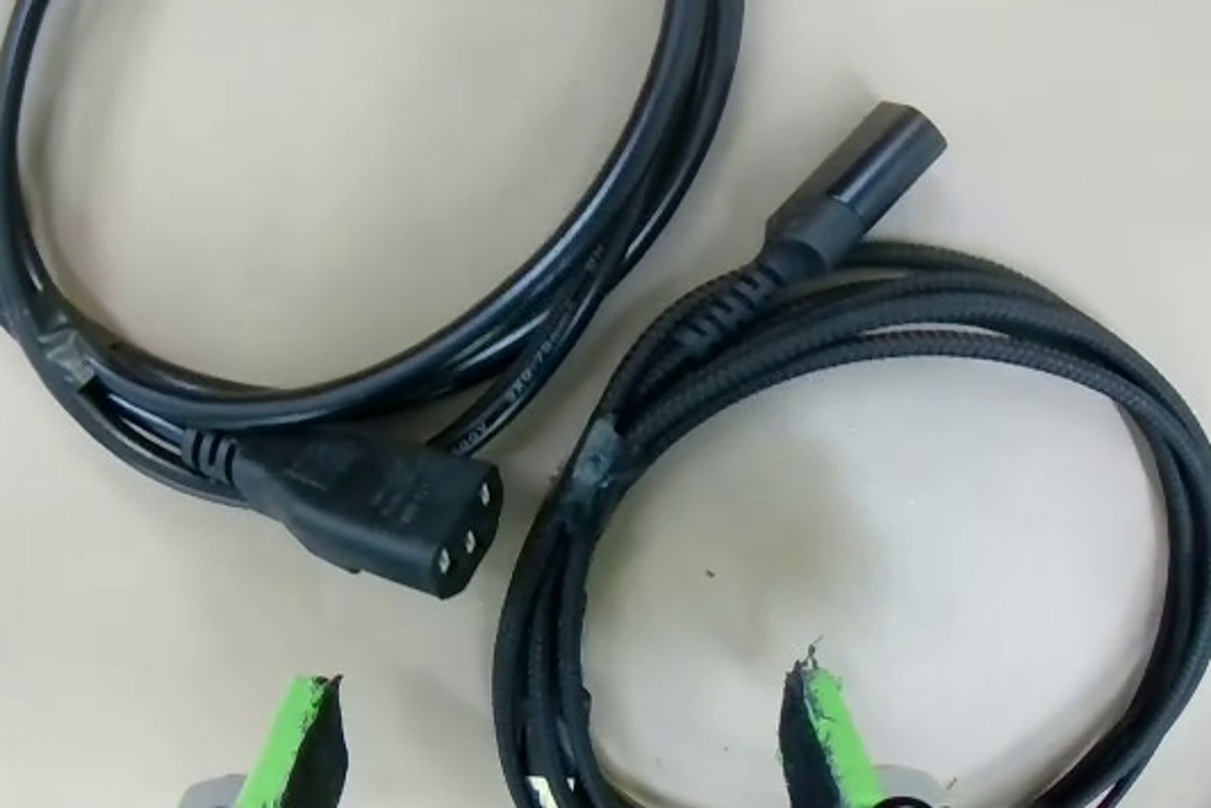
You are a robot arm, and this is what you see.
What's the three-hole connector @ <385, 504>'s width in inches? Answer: 0.8
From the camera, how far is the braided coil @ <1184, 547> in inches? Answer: 5.8
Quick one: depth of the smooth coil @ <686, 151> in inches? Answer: 5.1
